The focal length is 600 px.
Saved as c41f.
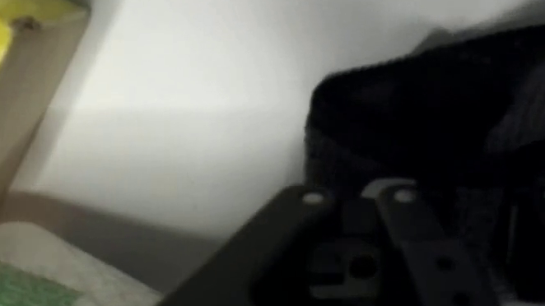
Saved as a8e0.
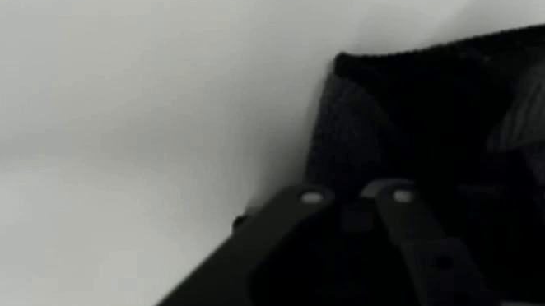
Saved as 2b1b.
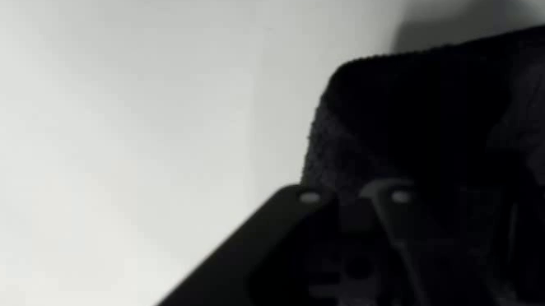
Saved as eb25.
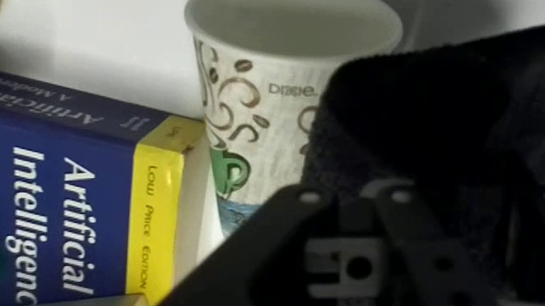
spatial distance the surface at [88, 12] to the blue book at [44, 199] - 10 cm.
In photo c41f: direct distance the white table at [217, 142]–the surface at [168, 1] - 4 cm.
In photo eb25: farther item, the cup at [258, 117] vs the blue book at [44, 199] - The blue book.
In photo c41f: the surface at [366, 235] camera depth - 12 cm.
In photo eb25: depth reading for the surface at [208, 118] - 25 cm.
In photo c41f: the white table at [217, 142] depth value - 18 cm.
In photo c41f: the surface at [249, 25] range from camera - 17 cm.
